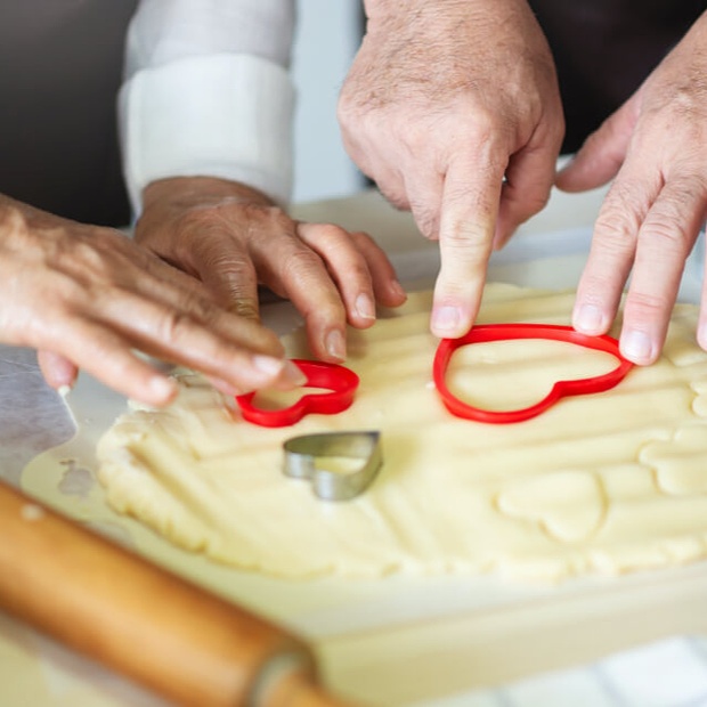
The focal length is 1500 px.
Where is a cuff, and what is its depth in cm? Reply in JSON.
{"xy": [208, 124], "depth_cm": 74.3}
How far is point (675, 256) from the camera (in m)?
0.586
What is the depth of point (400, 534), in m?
0.504
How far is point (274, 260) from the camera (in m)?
0.636
